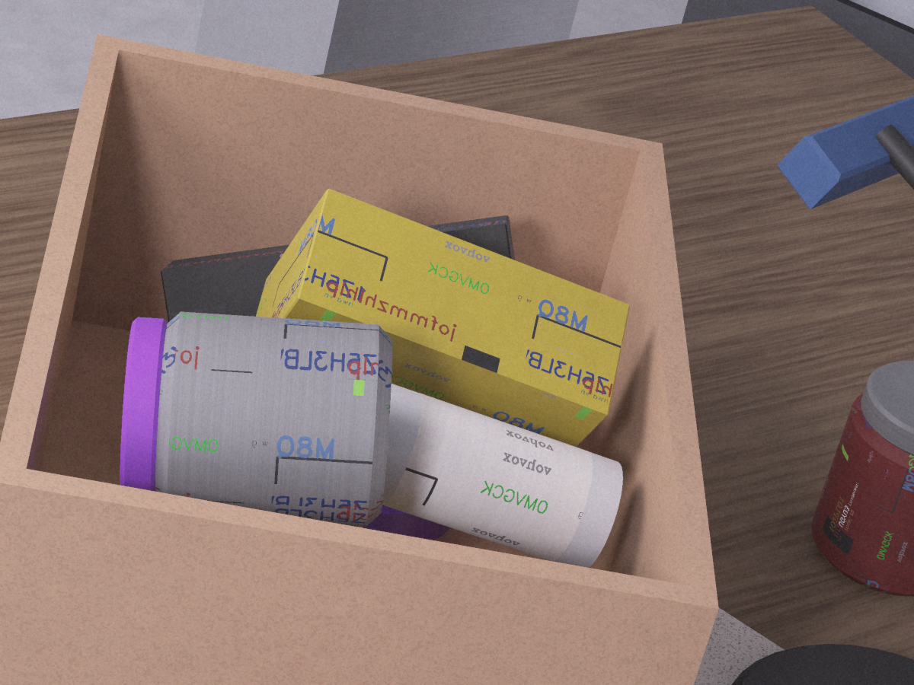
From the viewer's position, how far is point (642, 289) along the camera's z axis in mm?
1440

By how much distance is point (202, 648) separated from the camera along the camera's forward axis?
1.208 metres

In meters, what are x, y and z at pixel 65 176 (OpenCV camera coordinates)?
(-0.184, -0.078, 1.374)

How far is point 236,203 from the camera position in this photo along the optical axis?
60.62 inches

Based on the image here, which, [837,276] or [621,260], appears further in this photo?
[837,276]

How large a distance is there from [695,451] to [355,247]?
0.184m

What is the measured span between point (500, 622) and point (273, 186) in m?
0.404

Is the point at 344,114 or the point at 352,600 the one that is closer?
the point at 352,600

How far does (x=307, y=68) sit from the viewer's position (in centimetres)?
273.0

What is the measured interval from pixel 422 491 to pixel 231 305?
195mm

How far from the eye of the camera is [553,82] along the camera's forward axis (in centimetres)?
195.3

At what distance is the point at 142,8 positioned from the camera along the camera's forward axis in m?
3.427

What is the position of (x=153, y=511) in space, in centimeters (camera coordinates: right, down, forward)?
(-12.2, 6.8, 117.1)

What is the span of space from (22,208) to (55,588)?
0.521m

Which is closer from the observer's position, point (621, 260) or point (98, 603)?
point (98, 603)

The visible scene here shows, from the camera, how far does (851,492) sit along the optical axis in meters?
1.517

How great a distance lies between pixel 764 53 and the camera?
2.063m
